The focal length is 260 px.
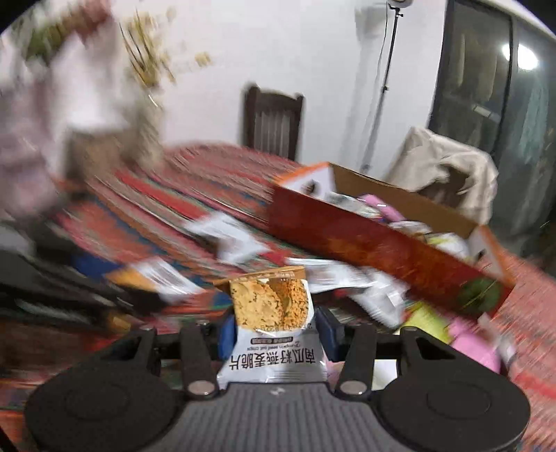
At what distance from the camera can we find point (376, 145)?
1.61 meters

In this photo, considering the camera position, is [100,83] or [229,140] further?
[229,140]

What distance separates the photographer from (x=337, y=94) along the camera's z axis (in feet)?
4.63

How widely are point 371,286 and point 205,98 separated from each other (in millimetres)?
756

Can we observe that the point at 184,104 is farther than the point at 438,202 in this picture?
No

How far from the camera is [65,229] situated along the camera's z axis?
0.27 m

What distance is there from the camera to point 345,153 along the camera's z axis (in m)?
1.82

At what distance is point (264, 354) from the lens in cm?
10.9

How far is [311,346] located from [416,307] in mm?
173

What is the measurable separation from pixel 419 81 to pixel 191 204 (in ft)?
5.96

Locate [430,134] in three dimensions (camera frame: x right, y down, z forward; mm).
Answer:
(723, -554, 982)

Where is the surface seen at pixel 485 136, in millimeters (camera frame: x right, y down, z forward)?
(1679, -930, 1435)

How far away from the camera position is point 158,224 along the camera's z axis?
32.0 cm

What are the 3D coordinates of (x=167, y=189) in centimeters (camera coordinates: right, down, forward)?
(-19.9, -11.0, 42.2)

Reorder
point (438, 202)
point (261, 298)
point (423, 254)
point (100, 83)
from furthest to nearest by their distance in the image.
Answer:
1. point (438, 202)
2. point (100, 83)
3. point (423, 254)
4. point (261, 298)

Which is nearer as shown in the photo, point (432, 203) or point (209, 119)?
point (432, 203)

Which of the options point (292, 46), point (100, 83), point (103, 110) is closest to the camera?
point (100, 83)

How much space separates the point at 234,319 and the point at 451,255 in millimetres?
239

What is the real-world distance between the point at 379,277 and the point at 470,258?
0.794ft

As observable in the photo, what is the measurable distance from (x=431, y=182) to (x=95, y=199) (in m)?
1.26

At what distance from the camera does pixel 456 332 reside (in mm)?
206

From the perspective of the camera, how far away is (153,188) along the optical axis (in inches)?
16.45

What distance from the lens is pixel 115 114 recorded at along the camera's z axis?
1.547 ft
